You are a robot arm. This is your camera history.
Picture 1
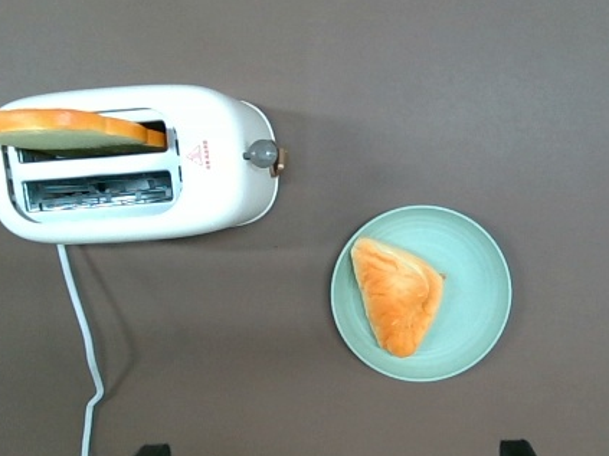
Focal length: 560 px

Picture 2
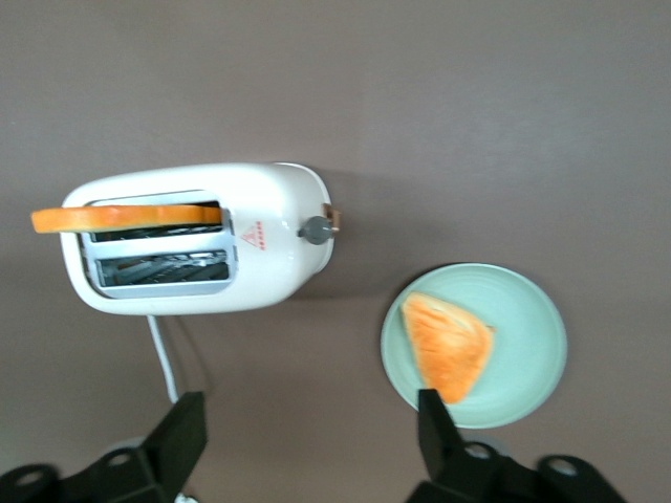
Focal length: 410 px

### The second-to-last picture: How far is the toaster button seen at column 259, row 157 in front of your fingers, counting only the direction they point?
About 33.7 cm

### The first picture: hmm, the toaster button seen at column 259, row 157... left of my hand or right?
Left

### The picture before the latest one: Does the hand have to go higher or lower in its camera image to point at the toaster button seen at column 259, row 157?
Up

